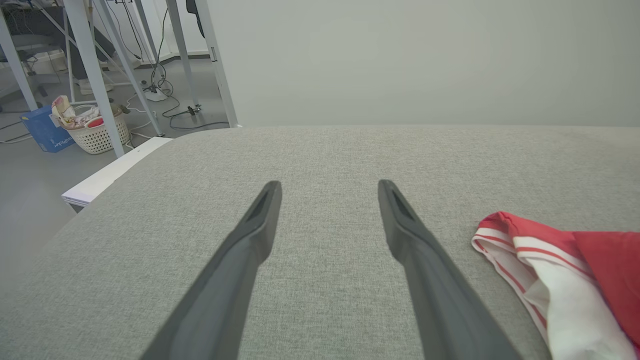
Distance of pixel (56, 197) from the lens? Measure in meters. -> 0.948
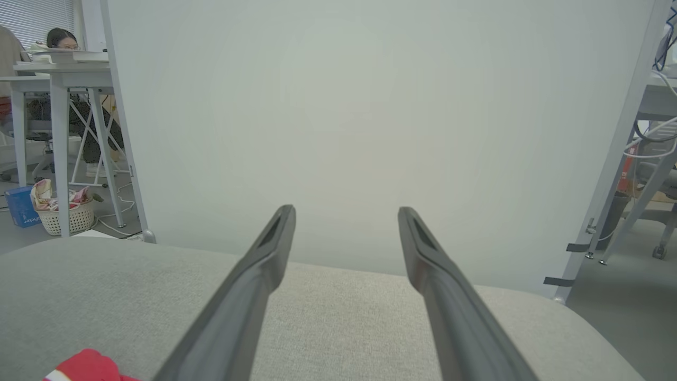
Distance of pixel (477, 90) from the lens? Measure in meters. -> 0.517
